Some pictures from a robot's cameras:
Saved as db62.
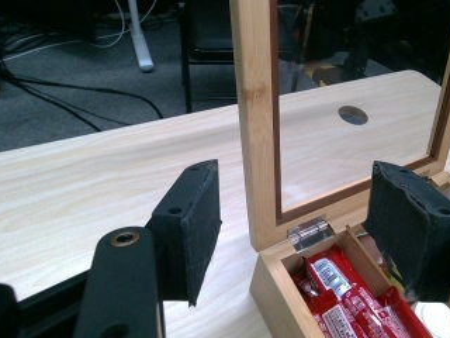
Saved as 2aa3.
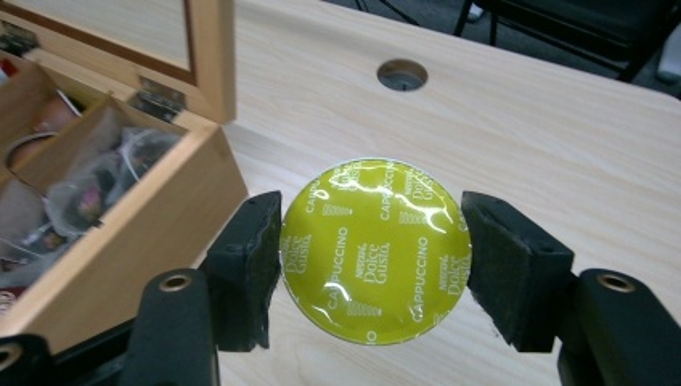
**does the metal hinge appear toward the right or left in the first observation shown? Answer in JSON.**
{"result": "right"}

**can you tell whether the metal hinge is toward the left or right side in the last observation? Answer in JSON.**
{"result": "left"}

